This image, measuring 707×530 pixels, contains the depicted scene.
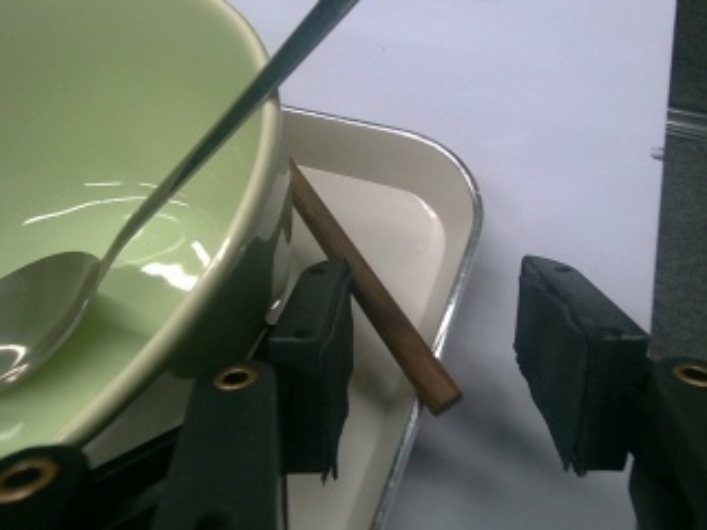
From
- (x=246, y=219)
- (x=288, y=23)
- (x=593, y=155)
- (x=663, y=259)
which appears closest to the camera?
(x=246, y=219)

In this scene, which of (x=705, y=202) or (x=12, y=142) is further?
(x=705, y=202)

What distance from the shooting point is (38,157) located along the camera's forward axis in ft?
0.43

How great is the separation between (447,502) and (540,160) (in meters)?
0.11

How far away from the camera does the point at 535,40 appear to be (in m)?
0.18

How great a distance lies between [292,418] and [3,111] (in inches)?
4.38

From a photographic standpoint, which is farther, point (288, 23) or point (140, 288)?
point (288, 23)

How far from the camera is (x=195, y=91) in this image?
0.368 ft

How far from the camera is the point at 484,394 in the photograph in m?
0.12

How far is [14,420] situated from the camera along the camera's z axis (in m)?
0.11

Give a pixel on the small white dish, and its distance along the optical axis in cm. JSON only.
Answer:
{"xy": [456, 199], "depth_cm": 13.3}

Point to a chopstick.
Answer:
(372, 288)

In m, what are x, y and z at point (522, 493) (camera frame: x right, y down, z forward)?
(0.037, 0.050, 0.103)

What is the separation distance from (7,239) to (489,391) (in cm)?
13.1

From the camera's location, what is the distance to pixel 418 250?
0.14 meters

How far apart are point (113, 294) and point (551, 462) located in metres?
0.11

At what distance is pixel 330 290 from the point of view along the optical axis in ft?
0.27

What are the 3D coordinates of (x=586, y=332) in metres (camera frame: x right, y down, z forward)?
(0.033, 0.009, 0.064)

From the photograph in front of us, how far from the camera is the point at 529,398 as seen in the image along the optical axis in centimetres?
11.3
